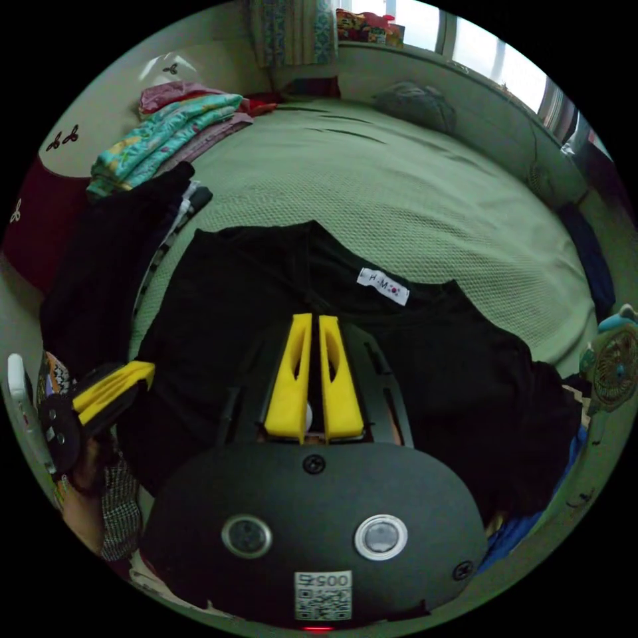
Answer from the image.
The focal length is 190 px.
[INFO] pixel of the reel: no reel in this image
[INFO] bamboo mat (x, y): not found
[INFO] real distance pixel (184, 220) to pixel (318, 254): 13in
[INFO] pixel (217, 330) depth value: 10in
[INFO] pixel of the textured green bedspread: (398, 193)
